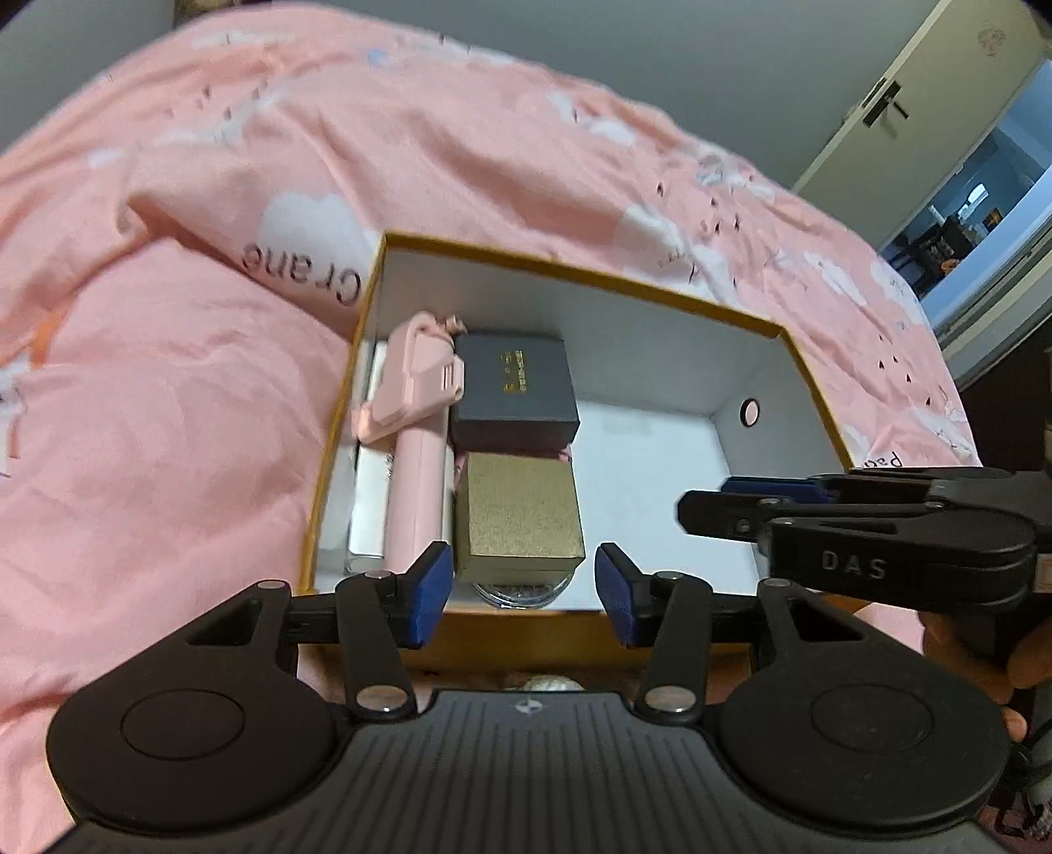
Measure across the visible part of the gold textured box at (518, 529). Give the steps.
Actual size ≈ 6.7 cm
Opposite edges: (518, 584), (520, 457)
Apparent size = √((520 − 518)² + (584 − 457)²) = 127 px
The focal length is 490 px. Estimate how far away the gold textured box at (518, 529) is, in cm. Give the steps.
Depth = focal length × actual size ÷ apparent size = 490 × 6.7 ÷ 127 = 25.9 cm
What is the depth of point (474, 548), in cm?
22.2
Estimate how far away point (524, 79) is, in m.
0.574
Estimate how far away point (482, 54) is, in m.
0.610
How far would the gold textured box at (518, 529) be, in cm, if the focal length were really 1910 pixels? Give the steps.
Depth = focal length × actual size ÷ apparent size = 1910 × 6.7 ÷ 127 = 100.8 cm
